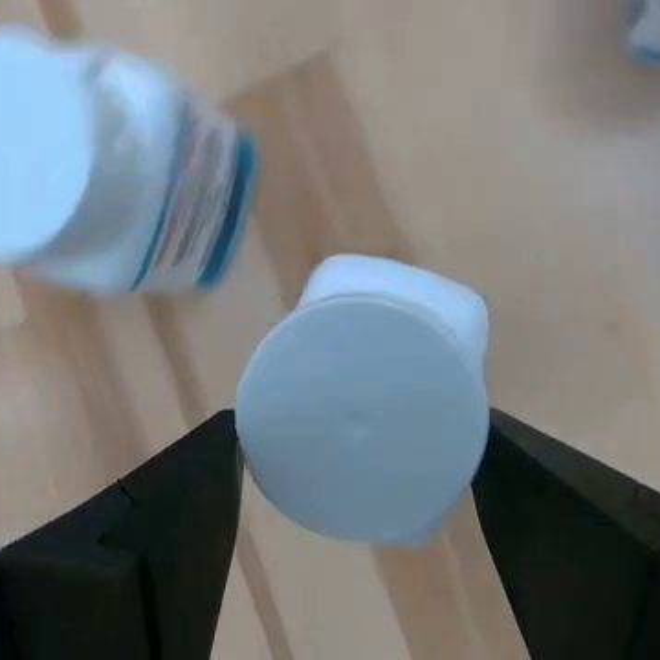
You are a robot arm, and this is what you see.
Would a gripper moving from the blue-labelled bottle located at column 57, row 165 to the cap located at column 257, row 457 need to go rightward in the frame? Yes
If the two objects switched spots, which would shift right in the camera's view, the cap located at column 257, row 457 or the all-white bottle located at column 362, row 422? The cap
If someone viewed this photo upside down, would the blue-labelled bottle located at column 57, row 165 look higher than the cap located at column 257, row 457 to them? No
If a gripper meant to grasp the rightmost of the blue-labelled bottle located at column 57, row 165 or the all-white bottle located at column 362, row 422 in the image slipped onto the other one, which did it end up grasping? The blue-labelled bottle
